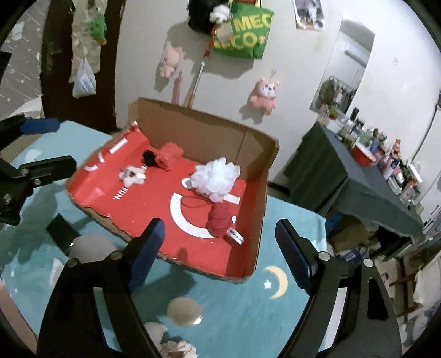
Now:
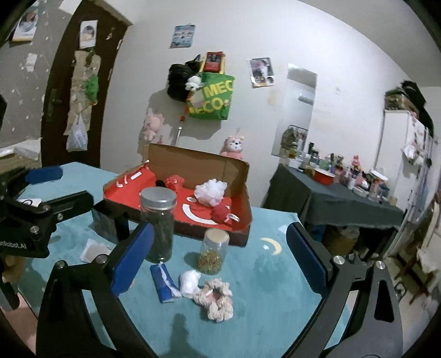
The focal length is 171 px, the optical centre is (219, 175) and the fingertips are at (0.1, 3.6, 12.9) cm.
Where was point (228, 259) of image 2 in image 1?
[210, 304]
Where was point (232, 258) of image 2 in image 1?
[216, 304]
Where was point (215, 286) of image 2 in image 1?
[177, 352]
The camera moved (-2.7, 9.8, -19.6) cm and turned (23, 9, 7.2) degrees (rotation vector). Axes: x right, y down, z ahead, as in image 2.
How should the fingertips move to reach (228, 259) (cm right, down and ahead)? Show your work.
Same point in image 1: (210, 304)
Lens distortion: too large to triangulate
Estimated depth ~ 30.7 cm
Right of the camera ~ 1.8 cm
Down from the camera ~ 16.6 cm
From the fingertips = (right, down, depth) - fingertips = (1.8, 16.6, 30.7) - (0.1, 3.6, 12.9) = (1.7, 13.0, 17.8) cm
If I closed now, would that point be between the fingertips? no
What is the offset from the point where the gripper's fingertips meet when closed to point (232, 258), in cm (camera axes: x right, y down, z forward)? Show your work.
Same point in image 1: (216, 304)
Lens distortion: too large to triangulate
Estimated depth ~ 31.2 cm
Right of the camera ~ 2.6 cm
Down from the camera ~ 16.7 cm
From the fingertips = (right, down, depth) - fingertips = (2.6, 16.7, 31.2) - (0.1, 3.6, 12.9) = (2.5, 13.1, 18.3) cm
If I closed now, would that point be between the fingertips? no
